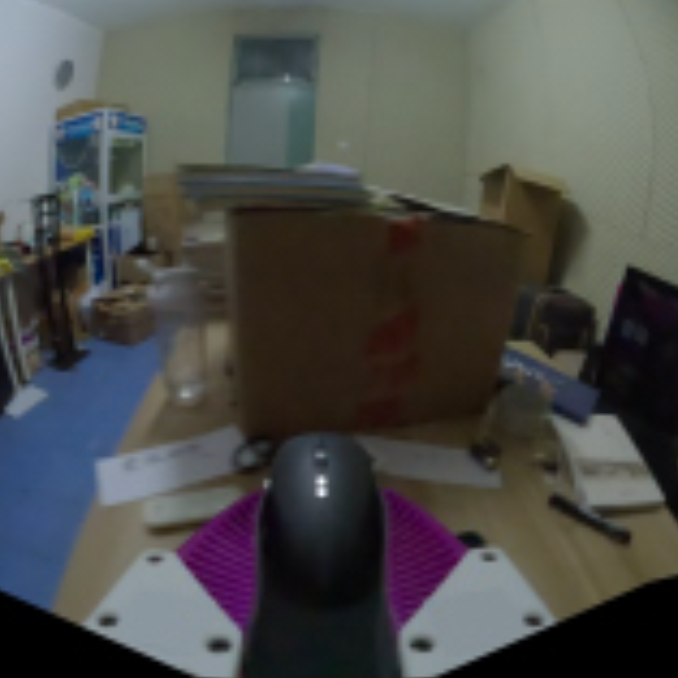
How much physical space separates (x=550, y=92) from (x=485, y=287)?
2.443m

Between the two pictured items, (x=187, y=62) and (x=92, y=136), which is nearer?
(x=92, y=136)

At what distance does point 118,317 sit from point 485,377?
247.2 cm

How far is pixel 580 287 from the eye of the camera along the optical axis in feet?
6.196

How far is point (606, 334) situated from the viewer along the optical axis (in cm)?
133.5

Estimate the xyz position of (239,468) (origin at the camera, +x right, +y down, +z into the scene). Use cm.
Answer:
(-12.3, 16.2, 44.2)

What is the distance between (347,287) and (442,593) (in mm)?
389

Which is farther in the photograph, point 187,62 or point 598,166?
point 187,62

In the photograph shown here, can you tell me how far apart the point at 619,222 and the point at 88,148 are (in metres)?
3.804

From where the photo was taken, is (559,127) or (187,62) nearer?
(559,127)

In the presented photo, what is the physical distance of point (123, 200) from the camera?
2.817 m

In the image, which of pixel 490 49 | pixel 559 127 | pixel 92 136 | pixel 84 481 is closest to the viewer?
pixel 84 481

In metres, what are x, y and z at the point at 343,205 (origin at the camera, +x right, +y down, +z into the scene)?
(0.007, -0.162, 0.438)

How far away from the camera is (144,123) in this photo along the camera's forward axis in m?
2.949

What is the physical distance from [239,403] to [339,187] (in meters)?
0.310

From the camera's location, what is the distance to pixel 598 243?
1.695 m

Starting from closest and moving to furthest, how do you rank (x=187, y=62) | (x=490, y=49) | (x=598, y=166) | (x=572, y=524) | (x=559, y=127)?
(x=572, y=524) < (x=598, y=166) < (x=559, y=127) < (x=490, y=49) < (x=187, y=62)

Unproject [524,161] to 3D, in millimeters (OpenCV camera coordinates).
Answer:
(1424, -1341, 2380)

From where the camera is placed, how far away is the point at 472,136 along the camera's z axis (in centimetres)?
322.1

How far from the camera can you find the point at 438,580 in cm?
8.3

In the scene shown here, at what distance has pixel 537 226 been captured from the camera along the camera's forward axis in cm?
195.0

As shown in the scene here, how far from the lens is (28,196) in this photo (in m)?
2.105

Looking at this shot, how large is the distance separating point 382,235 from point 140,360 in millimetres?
2236
